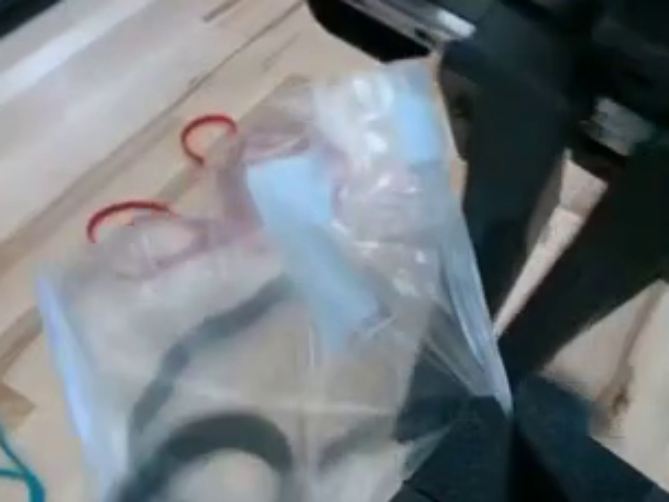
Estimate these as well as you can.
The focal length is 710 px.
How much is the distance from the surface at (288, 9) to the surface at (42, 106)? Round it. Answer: 0.17 meters
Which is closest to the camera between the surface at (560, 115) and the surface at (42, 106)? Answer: The surface at (560, 115)
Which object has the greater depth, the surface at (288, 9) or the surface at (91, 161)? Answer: The surface at (288, 9)
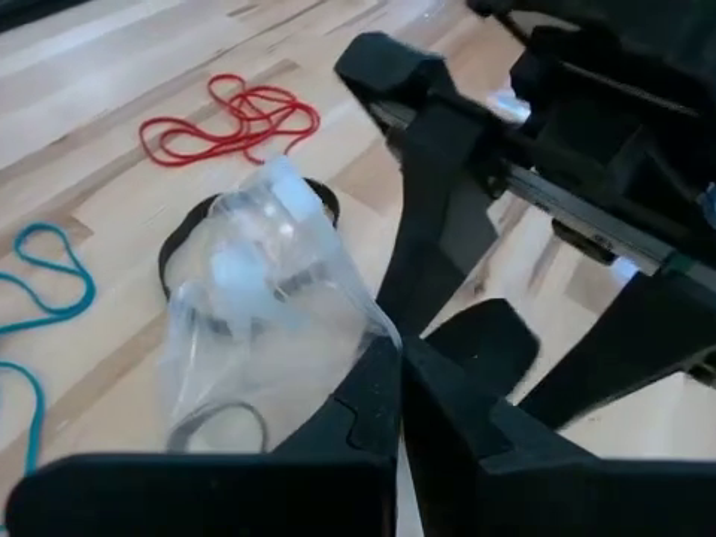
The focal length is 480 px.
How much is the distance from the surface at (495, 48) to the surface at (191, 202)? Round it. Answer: 0.37 meters
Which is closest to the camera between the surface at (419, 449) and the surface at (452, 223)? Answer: The surface at (419, 449)
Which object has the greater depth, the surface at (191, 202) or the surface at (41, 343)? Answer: The surface at (191, 202)
